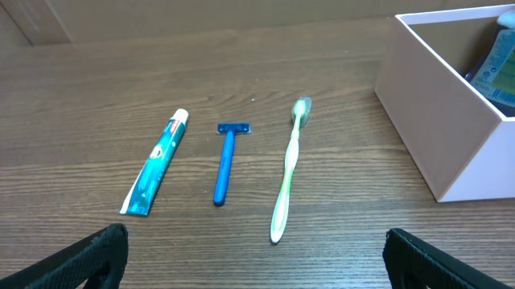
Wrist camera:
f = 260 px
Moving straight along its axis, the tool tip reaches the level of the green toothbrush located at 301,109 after 24cm.
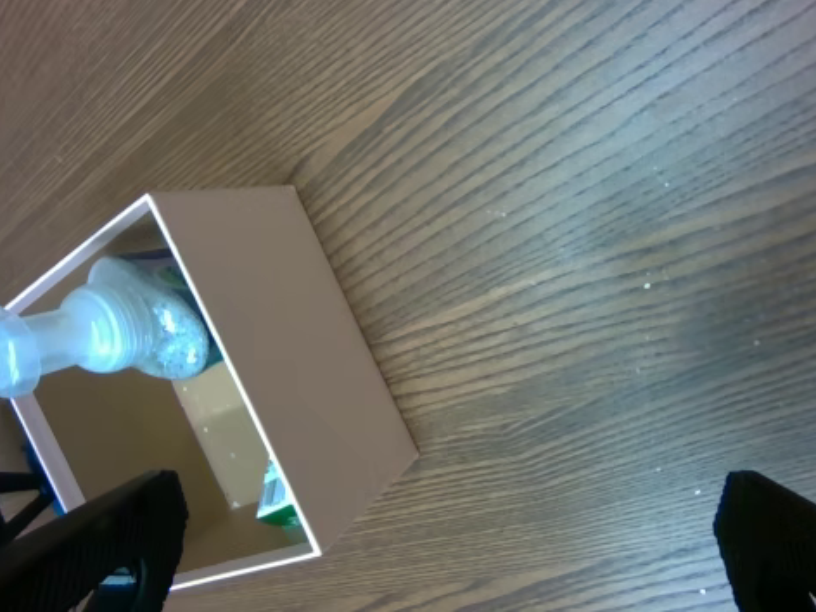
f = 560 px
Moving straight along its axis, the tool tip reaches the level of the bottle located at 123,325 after 15cm.
